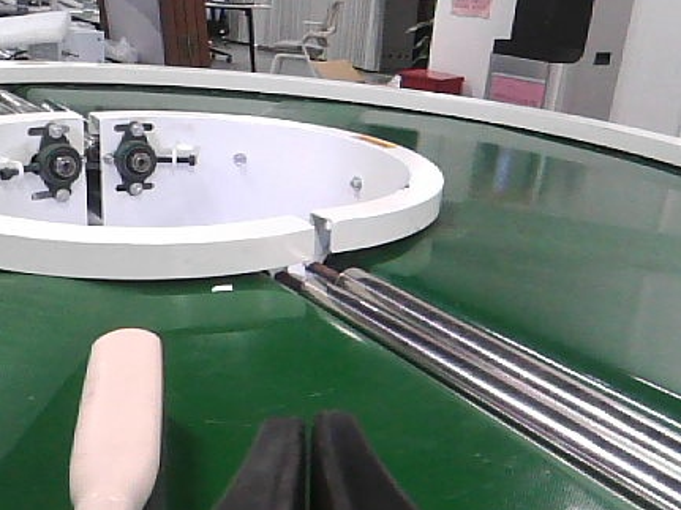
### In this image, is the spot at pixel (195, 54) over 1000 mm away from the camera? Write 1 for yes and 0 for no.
1

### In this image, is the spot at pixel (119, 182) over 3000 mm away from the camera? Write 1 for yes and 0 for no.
0

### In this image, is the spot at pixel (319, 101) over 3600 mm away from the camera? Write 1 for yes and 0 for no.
0

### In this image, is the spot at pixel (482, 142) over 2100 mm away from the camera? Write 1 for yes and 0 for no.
0

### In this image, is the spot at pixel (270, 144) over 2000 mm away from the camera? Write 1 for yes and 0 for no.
0

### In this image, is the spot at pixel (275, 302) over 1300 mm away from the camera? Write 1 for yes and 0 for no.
0

